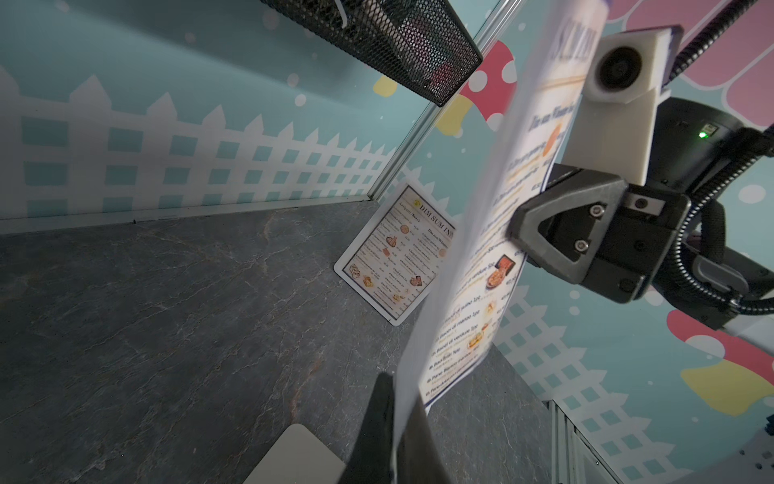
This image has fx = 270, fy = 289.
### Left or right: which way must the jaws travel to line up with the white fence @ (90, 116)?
left

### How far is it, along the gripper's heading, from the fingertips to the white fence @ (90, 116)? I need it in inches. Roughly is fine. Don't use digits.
ten inches

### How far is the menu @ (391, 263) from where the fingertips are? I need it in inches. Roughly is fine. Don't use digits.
sixteen inches

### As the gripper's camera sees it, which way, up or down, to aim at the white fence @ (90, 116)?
up

